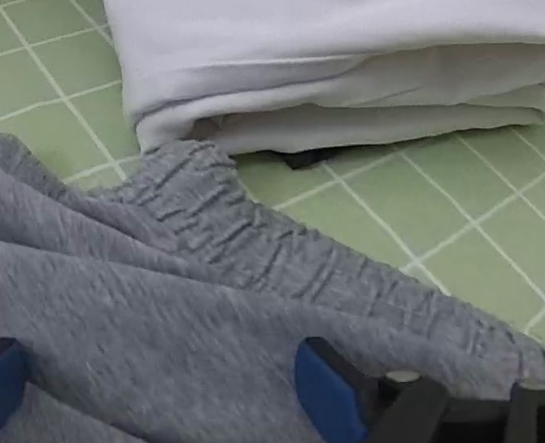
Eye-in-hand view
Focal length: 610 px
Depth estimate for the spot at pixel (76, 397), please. approximately 15.0 centimeters
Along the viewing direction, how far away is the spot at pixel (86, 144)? approximately 23.5 centimeters
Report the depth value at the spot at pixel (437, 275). approximately 22.5 centimeters
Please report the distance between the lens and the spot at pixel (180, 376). approximately 15.8 centimeters
